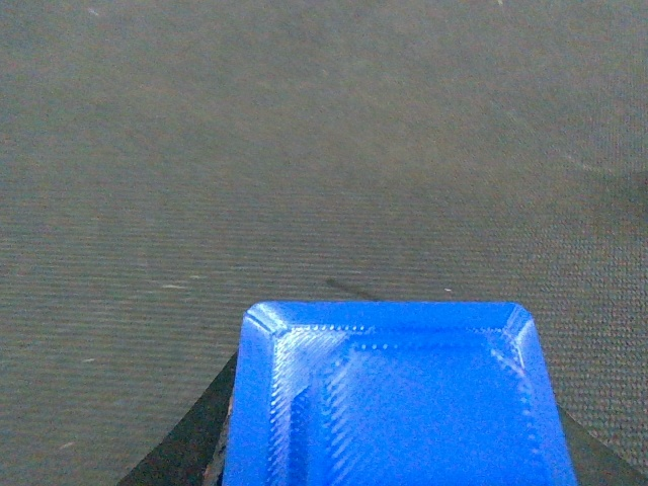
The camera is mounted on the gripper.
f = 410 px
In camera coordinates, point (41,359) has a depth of 14 cm.
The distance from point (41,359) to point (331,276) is 11 cm.
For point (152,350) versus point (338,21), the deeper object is point (338,21).
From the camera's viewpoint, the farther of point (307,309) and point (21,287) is point (21,287).
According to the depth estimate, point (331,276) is 16 cm from the camera.
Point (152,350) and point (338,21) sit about 23 cm from each other.
